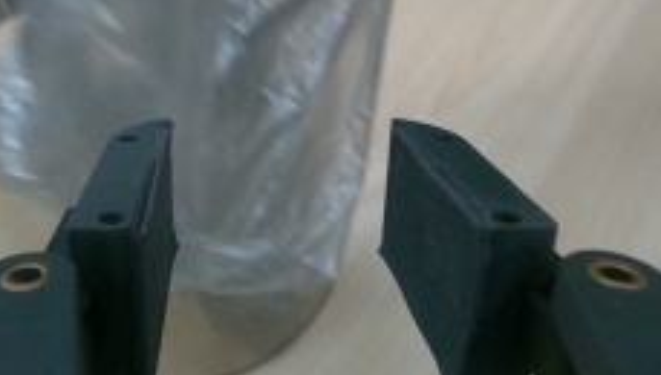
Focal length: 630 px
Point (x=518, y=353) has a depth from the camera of 84 millimeters.
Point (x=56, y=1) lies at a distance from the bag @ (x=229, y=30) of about 47 millimeters.
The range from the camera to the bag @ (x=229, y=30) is 162 millimeters.
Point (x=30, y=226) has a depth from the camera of 169 millimeters.
